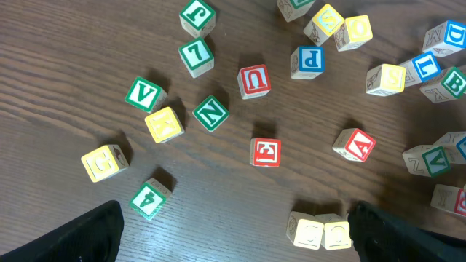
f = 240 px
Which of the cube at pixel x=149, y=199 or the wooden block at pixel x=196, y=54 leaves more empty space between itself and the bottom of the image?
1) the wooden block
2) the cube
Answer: 1)
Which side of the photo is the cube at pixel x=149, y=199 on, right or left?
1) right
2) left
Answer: 2)
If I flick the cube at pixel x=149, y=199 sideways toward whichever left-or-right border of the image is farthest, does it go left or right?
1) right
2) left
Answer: 1)
